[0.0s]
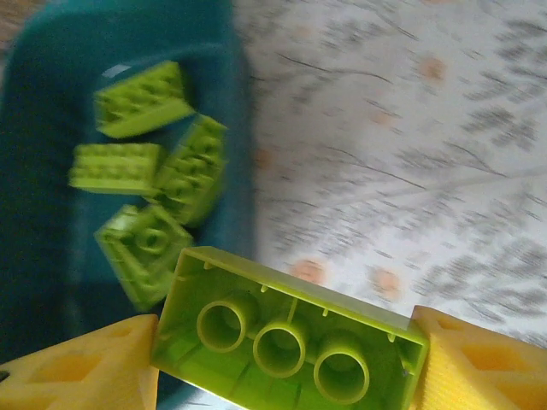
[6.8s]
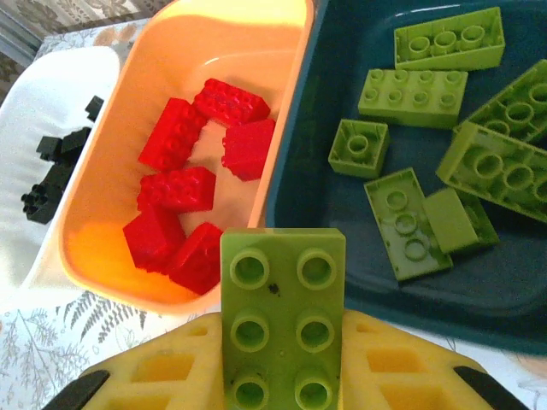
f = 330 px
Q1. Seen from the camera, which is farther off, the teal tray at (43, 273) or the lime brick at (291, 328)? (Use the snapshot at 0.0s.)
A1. Between the teal tray at (43, 273) and the lime brick at (291, 328), the object deeper in the scene is the teal tray.

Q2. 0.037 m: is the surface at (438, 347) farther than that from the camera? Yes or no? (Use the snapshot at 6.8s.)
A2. Yes.

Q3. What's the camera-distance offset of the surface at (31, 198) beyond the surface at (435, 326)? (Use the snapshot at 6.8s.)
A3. The distance from the camera to the surface at (31, 198) exceeds that to the surface at (435, 326) by 0.202 m.

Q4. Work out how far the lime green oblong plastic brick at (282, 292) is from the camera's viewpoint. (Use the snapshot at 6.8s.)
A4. Measured from the camera, the lime green oblong plastic brick at (282, 292) is 0.082 m away.

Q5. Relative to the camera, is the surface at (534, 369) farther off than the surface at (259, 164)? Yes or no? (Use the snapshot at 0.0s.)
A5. No.

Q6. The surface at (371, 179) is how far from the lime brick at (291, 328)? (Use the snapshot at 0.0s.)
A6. The distance of the lime brick at (291, 328) from the surface at (371, 179) is about 0.136 m.

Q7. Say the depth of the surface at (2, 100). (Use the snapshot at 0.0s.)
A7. Along the camera's viewing axis, the surface at (2, 100) is 0.207 m out.

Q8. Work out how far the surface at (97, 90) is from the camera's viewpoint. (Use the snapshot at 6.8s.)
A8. The surface at (97, 90) is at a depth of 0.354 m.

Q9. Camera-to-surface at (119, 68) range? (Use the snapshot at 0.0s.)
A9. The surface at (119, 68) has a depth from the camera of 0.260 m.

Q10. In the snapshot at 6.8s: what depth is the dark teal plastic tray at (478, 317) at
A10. From where the picture was taken, the dark teal plastic tray at (478, 317) is about 0.177 m away.

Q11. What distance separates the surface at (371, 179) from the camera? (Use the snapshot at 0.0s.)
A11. The depth of the surface at (371, 179) is 0.197 m.

